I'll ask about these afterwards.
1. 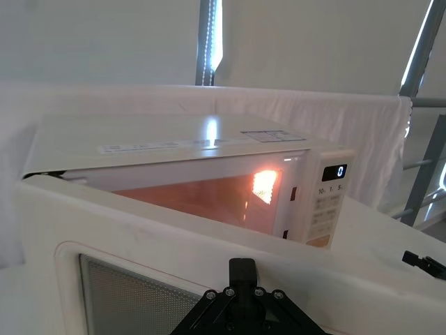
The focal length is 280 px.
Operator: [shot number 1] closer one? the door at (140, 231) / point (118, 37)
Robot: the door at (140, 231)
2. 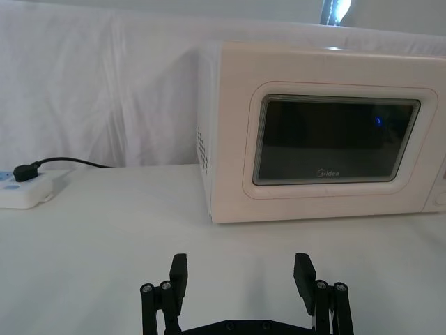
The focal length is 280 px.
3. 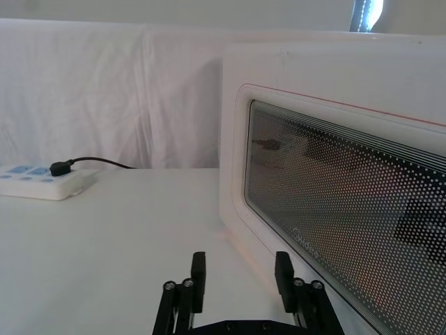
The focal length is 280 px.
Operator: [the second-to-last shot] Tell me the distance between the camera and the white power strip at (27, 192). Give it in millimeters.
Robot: 421 millimeters
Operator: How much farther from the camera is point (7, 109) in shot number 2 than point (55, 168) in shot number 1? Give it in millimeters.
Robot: 301 millimeters
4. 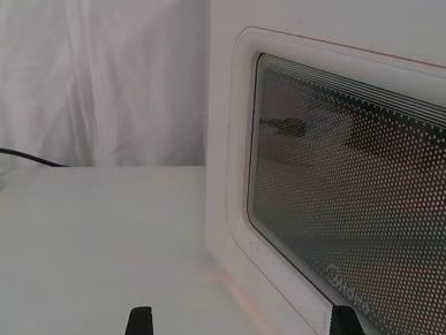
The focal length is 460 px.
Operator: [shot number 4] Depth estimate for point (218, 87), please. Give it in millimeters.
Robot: 350 millimeters
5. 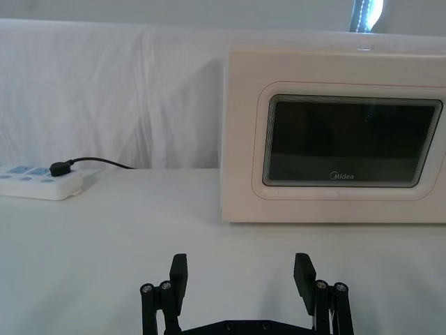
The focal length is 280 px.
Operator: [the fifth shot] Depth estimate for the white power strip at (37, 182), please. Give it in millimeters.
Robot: 477 millimeters
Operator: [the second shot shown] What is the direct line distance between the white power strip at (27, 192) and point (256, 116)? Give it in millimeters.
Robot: 366 millimeters
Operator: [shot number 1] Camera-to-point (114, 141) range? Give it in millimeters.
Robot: 347 millimeters
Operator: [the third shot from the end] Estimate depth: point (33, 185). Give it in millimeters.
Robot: 471 millimeters
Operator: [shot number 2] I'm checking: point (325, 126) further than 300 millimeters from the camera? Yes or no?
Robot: yes
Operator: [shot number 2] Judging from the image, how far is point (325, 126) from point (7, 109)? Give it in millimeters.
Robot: 607 millimeters
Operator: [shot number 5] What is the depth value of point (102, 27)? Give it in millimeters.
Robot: 576 millimeters
